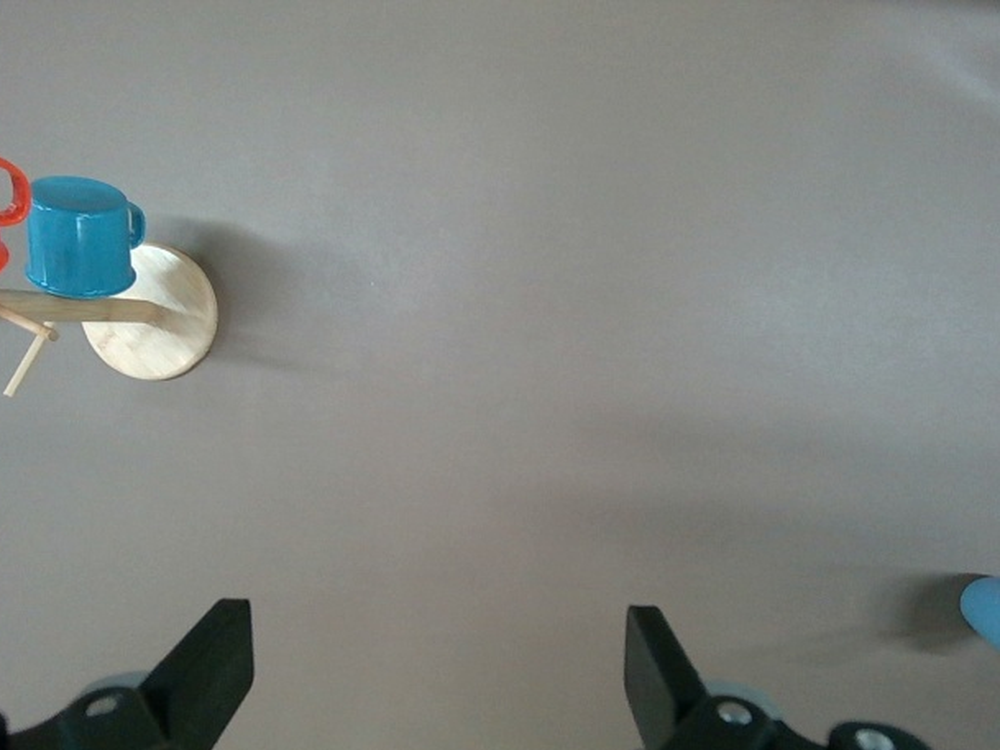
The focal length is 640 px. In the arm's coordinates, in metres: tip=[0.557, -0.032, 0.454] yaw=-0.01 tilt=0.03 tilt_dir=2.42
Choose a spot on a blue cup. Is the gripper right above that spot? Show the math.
Blue cup: pixel (86, 228)
Spot straight below the gripper: (481, 433)
Offset right in the image ~ -0.280 m
Offset up in the image ~ 0.172 m
Image right, in the arm's axes = (cos(yaw), sin(yaw)) = (cos(-0.01), sin(-0.01)) = (1.000, -0.010)
Image up, in the arm's axes = (-sin(yaw), cos(yaw)) = (0.010, 1.000)
Move = offset right * image right + offset up * image up = -0.280 * (1.000, -0.010) + 0.172 * (0.010, 1.000) = (-0.278, 0.175) m
Target = tip + move = (0.557, -0.032) + (-0.278, 0.175) = (0.279, 0.143) m
Distance to move = sqrt((-0.278)**2 + 0.175**2) = 0.328 m
Lined up (within 0.02 m)? 0.328 >= 0.02, so no
